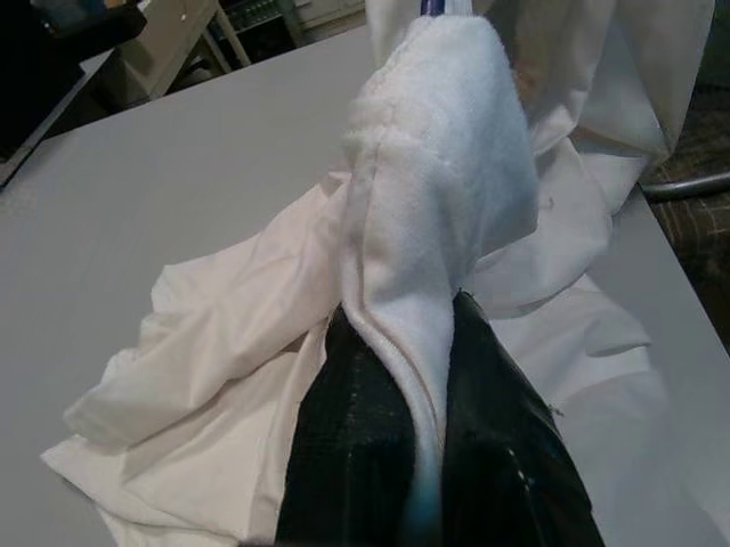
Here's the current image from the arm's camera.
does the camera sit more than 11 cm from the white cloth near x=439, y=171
no
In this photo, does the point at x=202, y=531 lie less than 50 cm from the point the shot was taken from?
yes
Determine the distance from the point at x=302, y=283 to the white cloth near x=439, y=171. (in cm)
21
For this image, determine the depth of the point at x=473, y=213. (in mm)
70
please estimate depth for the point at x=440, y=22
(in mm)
76
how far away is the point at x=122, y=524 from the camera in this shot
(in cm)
24
